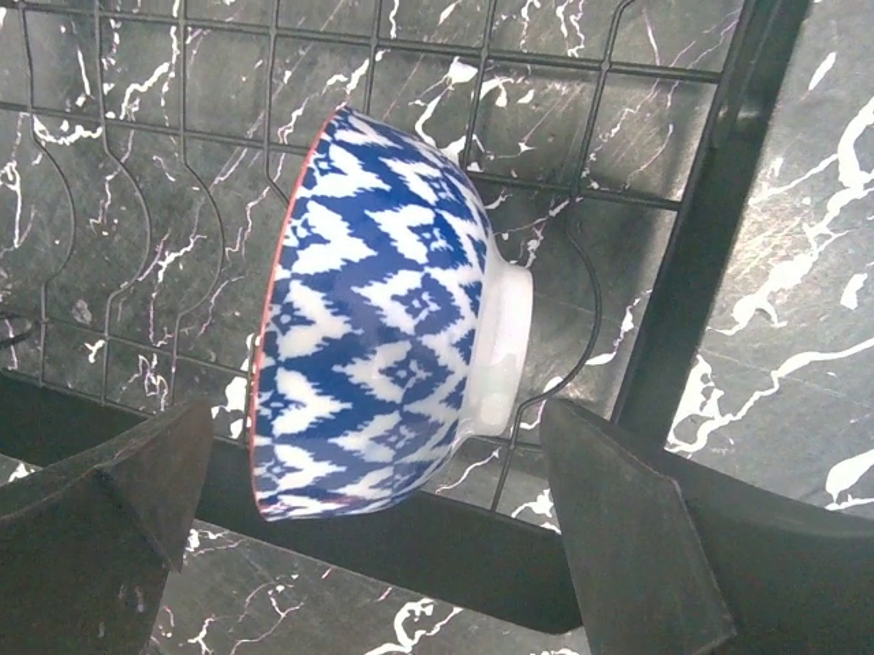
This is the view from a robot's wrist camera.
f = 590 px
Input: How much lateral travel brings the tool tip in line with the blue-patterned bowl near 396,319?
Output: Right: 1.1 centimetres.
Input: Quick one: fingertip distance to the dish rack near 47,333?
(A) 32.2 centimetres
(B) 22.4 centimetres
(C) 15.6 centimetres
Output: (B) 22.4 centimetres
